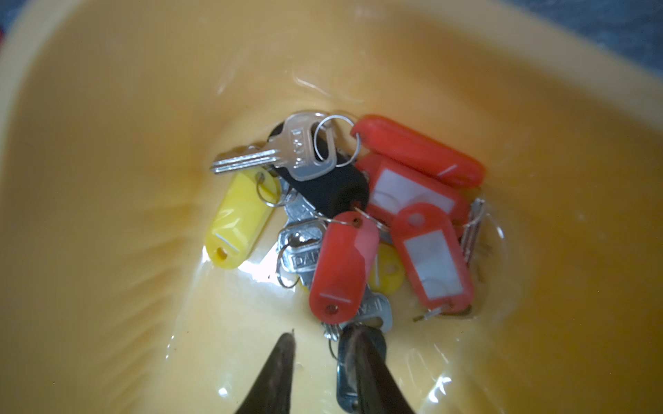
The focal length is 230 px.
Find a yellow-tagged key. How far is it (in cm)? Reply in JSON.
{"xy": [242, 213], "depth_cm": 10.1}
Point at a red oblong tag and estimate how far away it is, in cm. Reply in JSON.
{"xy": [424, 239], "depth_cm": 9.1}
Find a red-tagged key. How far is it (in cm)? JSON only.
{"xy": [387, 138], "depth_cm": 9.1}
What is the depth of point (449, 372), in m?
0.113
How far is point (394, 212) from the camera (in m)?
0.093
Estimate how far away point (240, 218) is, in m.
0.102
